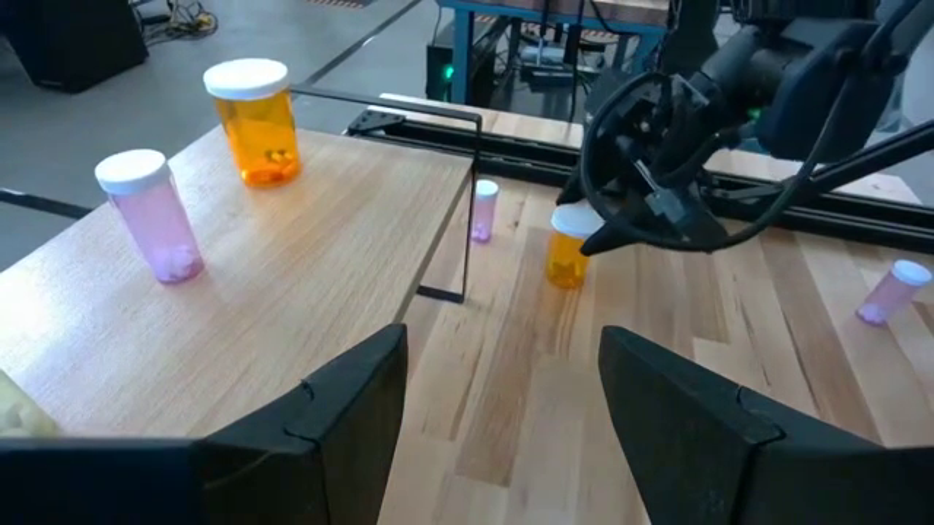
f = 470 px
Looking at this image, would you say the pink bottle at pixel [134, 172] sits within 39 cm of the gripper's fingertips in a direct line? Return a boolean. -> True
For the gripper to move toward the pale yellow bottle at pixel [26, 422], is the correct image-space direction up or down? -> down
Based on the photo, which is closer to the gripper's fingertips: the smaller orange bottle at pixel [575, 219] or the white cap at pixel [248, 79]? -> white cap
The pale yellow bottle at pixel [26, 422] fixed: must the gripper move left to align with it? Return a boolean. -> True
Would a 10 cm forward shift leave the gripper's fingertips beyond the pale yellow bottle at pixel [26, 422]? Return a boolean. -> True
